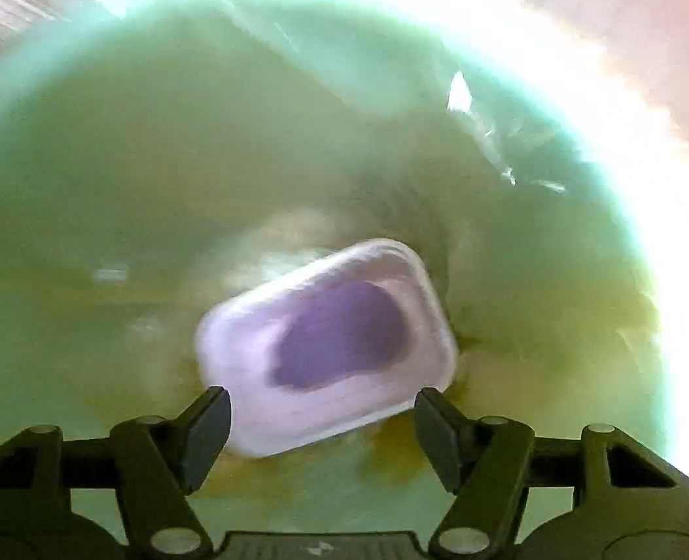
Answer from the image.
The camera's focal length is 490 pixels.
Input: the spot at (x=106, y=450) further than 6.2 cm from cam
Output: Yes
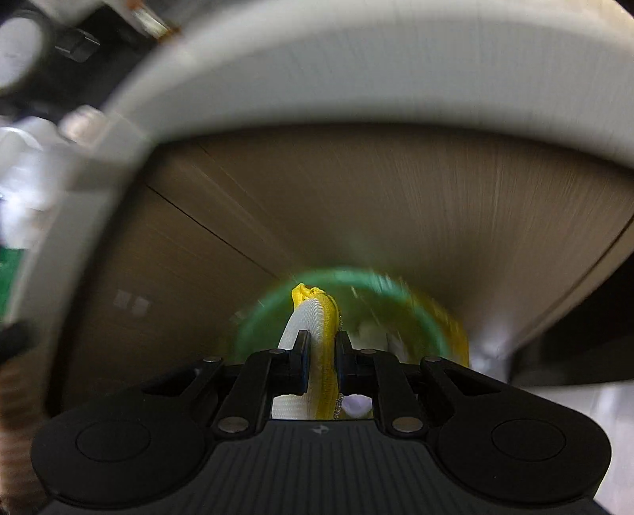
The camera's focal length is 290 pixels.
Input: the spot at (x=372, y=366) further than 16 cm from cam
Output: No
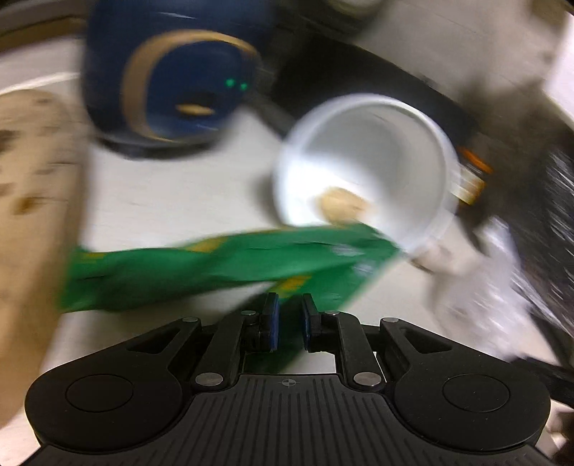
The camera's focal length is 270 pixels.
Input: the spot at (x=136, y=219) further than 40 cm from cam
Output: No
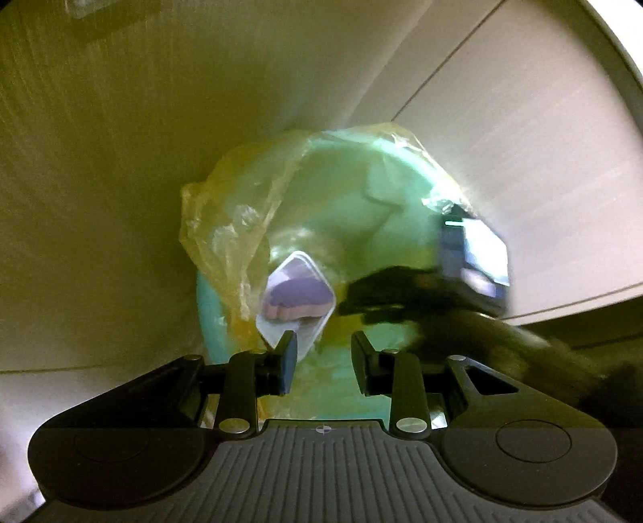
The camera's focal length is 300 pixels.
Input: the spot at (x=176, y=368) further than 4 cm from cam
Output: Yes
